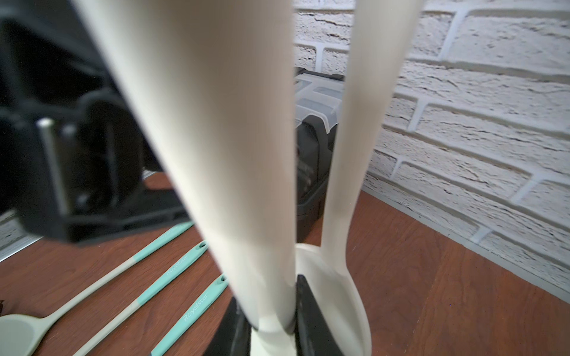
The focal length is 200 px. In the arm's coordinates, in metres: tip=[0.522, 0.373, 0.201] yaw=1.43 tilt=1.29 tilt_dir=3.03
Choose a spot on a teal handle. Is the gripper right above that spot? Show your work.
Teal handle: at (212, 292)
Going straight down, the gripper lands at: (276, 288)
Offset right in the picture ≈ -0.099 m
Offset up in the picture ≈ 0.061 m
Picture right, in the arm's axes = (cos(yaw), sin(yaw)) = (cos(1.43), sin(1.43)) = (0.140, 0.990)
Picture up, in the arm's axes = (-sin(yaw), cos(yaw)) = (-0.990, 0.140)
Move = offset right * picture right + offset up * picture up = -0.099 * (0.140, 0.990) + 0.061 * (-0.990, 0.140) = (-0.074, -0.089) m
Target = tip + move = (0.522, 0.373) + (-0.074, -0.089) = (0.448, 0.284) m
Distance to move = sqrt((-0.074)^2 + (-0.089)^2) = 0.116 m
Lined up (within 0.02 m)? 0.116 >= 0.02, so no
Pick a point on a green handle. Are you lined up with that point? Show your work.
Green handle: at (145, 251)
Going straight down, the gripper lands at: (276, 288)
Offset right in the picture ≈ -0.226 m
Offset up in the picture ≈ 0.120 m
Picture right, in the arm's axes = (cos(yaw), sin(yaw)) = (cos(1.43), sin(1.43)) = (0.140, 0.990)
Picture up, in the arm's axes = (-sin(yaw), cos(yaw)) = (-0.990, 0.140)
Move = offset right * picture right + offset up * picture up = -0.226 * (0.140, 0.990) + 0.120 * (-0.990, 0.140) = (-0.150, -0.207) m
Target = tip + move = (0.522, 0.373) + (-0.150, -0.207) = (0.372, 0.166) m
Distance to move = sqrt((-0.150)^2 + (-0.207)^2) = 0.256 m
Lined up (within 0.02 m)? 0.256 >= 0.02, so no
